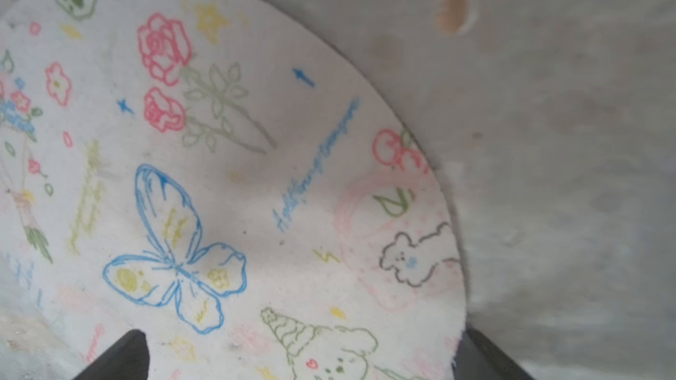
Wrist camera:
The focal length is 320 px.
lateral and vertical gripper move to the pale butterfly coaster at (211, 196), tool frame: left 3.0 cm, up 3.2 cm
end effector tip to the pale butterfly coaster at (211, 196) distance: 4.9 cm
